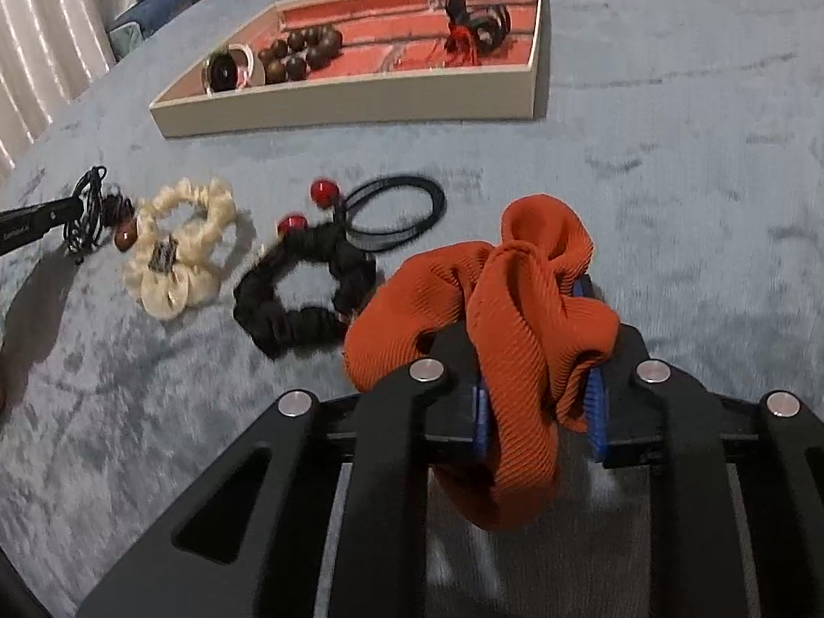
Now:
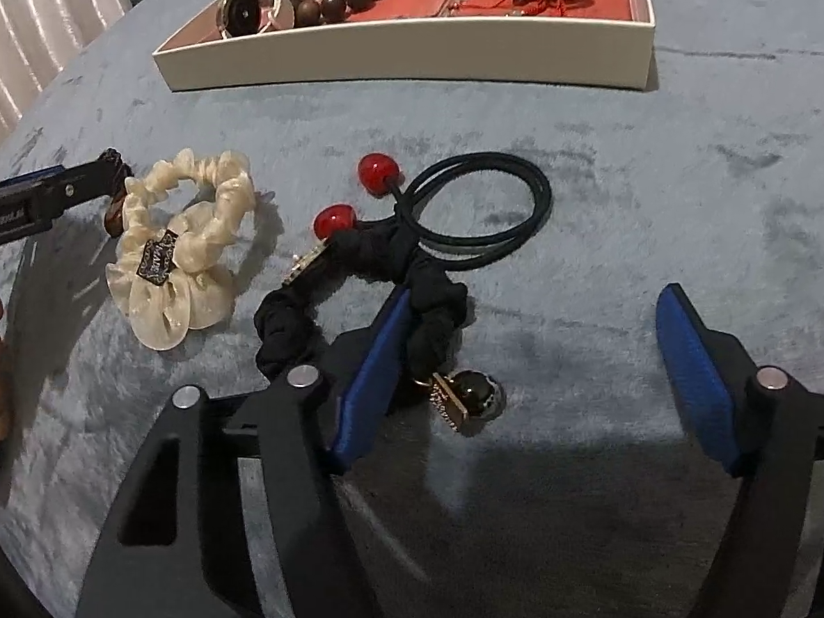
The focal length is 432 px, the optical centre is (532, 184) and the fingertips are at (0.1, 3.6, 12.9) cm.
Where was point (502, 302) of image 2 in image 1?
[400, 274]
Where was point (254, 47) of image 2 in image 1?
[233, 102]
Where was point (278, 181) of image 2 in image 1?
[253, 203]
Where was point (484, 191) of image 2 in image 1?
[399, 201]
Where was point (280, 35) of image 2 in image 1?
[254, 93]
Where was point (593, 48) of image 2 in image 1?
[489, 91]
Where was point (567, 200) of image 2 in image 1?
[457, 204]
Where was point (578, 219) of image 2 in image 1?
[463, 217]
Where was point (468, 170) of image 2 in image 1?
[389, 188]
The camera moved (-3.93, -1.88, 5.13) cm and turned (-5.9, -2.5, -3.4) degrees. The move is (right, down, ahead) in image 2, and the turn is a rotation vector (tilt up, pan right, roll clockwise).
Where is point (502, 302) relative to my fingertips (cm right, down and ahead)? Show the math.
Match in image 1: (400, 274)
Lens distortion: too large to triangulate
Depth ≈ 12.7 cm
Right of the camera = (x − centre x) × depth / focal length = (502 − 532) × 12.7 / 432 = -0.9 cm
Down from the camera = (y − centre y) × depth / focal length = (302 − 184) × 12.7 / 432 = 3.5 cm
From the fingertips = (right, down, depth) − fingertips = (-0.9, 3.5, 12.7) − (0.1, 3.6, 12.9) = (-1.0, -0.1, -0.2) cm
Between the fingers? yes
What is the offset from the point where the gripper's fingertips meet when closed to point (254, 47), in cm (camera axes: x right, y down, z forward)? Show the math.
Match in image 1: (233, 102)
Lens distortion: too large to triangulate
Depth ≈ 19.6 cm
Right of the camera ≈ -15.6 cm
Down from the camera ≈ -7.6 cm
From the fingertips = (right, down, depth) − fingertips = (-15.6, -7.6, 19.6) − (0.1, 3.6, 12.9) = (-15.7, -11.2, 6.7) cm
Between the fingers? no
